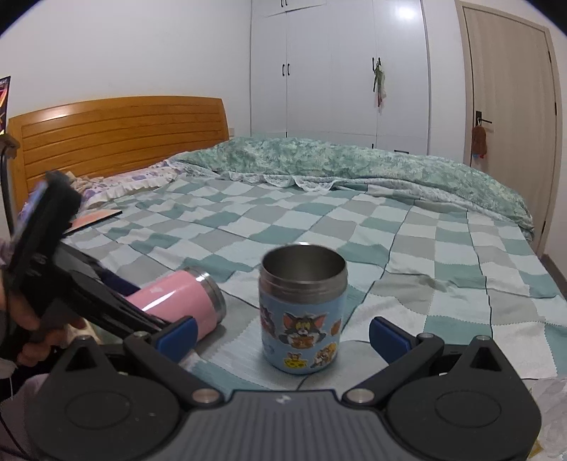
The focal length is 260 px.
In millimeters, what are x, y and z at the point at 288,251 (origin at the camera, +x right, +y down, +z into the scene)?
(2, -5, 261)

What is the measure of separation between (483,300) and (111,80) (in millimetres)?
2074

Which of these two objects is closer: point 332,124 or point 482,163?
point 482,163

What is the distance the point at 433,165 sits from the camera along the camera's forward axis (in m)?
0.880

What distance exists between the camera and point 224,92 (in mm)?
2042

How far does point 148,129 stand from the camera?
4.742ft

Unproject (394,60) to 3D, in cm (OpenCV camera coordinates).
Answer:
(85.3, -156.9, 154.0)

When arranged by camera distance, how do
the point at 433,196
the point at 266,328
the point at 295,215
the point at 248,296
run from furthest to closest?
the point at 433,196 > the point at 295,215 > the point at 248,296 > the point at 266,328

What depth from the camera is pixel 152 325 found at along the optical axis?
7.20 inches

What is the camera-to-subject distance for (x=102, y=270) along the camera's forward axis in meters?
0.237

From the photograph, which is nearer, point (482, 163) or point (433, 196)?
point (433, 196)

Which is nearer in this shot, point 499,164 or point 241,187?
point 241,187

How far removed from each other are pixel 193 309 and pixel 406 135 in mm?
2107

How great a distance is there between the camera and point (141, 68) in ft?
4.237

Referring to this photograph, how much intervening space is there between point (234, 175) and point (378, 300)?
3.216 feet

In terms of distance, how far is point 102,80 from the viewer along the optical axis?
1.085 metres

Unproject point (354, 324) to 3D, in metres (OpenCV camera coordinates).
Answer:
(0.082, 0.082, 0.306)

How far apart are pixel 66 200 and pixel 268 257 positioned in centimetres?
17.8

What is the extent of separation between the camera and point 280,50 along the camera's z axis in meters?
1.952

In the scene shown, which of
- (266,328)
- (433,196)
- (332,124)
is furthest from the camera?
(332,124)

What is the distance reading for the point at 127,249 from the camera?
1.648 ft

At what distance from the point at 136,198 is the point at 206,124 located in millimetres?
1199

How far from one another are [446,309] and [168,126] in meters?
1.937
